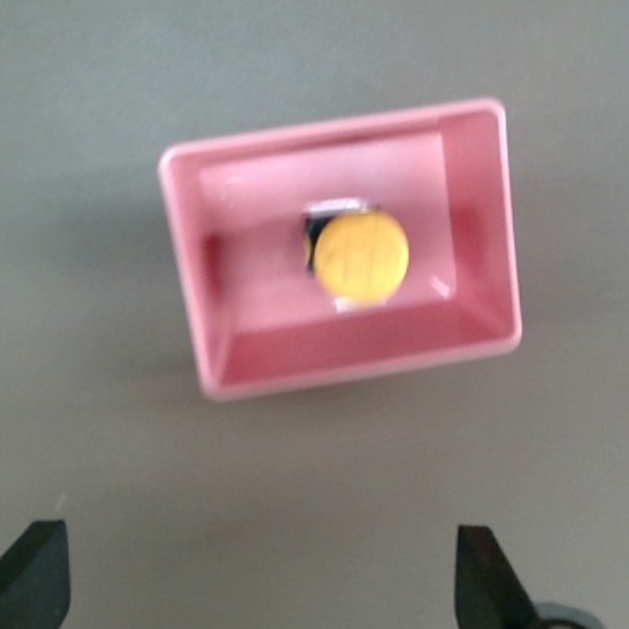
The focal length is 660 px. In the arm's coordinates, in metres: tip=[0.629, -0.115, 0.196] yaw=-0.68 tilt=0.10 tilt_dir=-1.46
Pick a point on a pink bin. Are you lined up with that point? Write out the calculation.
Pink bin: at (267, 329)
Going straight down, the gripper lands at: (261, 366)
Error right in the image ≈ 0.004 m
Error up in the image ≈ 0.008 m
Image right, in the arm's axes = (cos(yaw), sin(yaw)) = (cos(-0.68), sin(-0.68)) = (0.778, -0.629)
Image up, in the arm's axes = (-sin(yaw), cos(yaw)) = (0.629, 0.778)
Move = error right × image right + error up × image up = 0.004 × (0.778, -0.629) + 0.008 × (0.629, 0.778) = (0.008, 0.004) m
New position = tip + move = (0.629, -0.115) + (0.008, 0.004) = (0.637, -0.111) m
Length of the move = √(0.008² + 0.004²) = 0.009 m
Lined up (within 0.02 m)? 0.009 < 0.02, so yes
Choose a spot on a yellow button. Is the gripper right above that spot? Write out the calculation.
Yellow button: at (363, 252)
Going straight down, the gripper lands at: (261, 366)
Error right in the image ≈ 0.042 m
Error up in the image ≈ 0.059 m
Image right, in the arm's axes = (cos(yaw), sin(yaw)) = (cos(-0.68), sin(-0.68)) = (0.778, -0.629)
Image up, in the arm's axes = (-sin(yaw), cos(yaw)) = (0.629, 0.778)
Move = error right × image right + error up × image up = 0.042 × (0.778, -0.629) + 0.059 × (0.629, 0.778) = (0.070, 0.019) m
New position = tip + move = (0.629, -0.115) + (0.070, 0.019) = (0.699, -0.096) m
Length of the move = √(0.070² + 0.019²) = 0.073 m
Lined up (within 0.02 m)? 0.073 ≥ 0.02, so no
